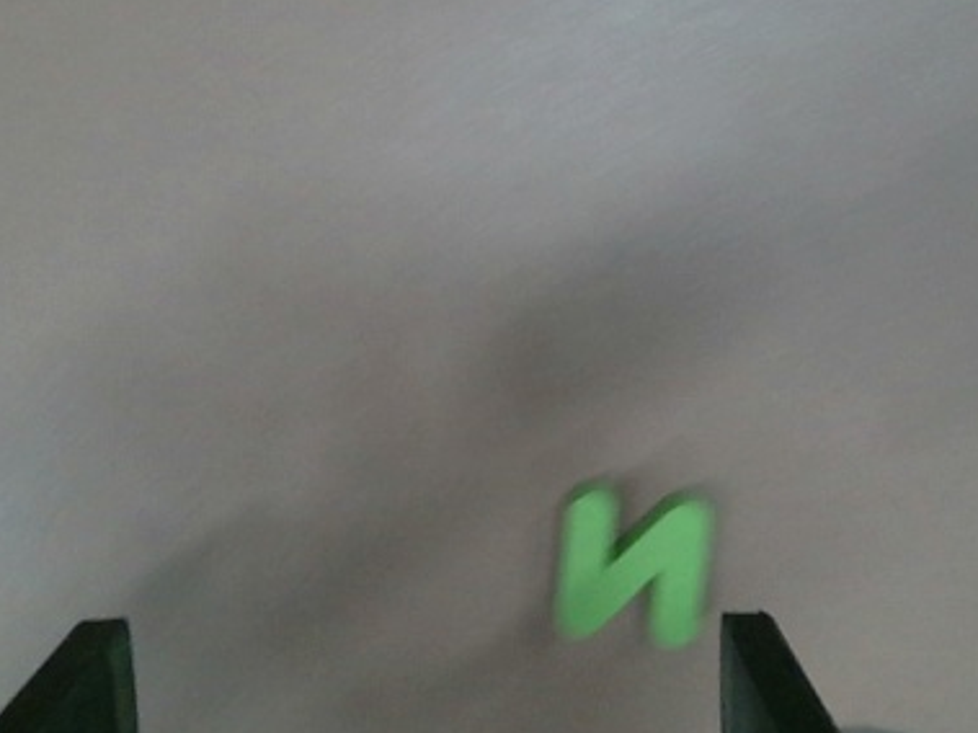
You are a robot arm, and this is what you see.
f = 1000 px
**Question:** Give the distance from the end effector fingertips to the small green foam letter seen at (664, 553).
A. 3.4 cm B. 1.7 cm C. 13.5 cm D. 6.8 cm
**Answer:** D

